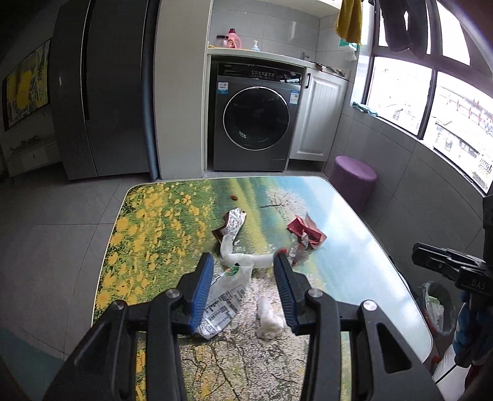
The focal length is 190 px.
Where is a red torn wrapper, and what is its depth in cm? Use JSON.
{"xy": [296, 226], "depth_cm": 36.9}
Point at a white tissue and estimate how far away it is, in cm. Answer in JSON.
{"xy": [273, 323], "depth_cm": 20.6}
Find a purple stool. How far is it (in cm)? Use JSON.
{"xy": [353, 179], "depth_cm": 95.5}
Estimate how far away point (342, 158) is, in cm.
110.2
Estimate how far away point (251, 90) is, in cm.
107.9
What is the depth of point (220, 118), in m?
1.183
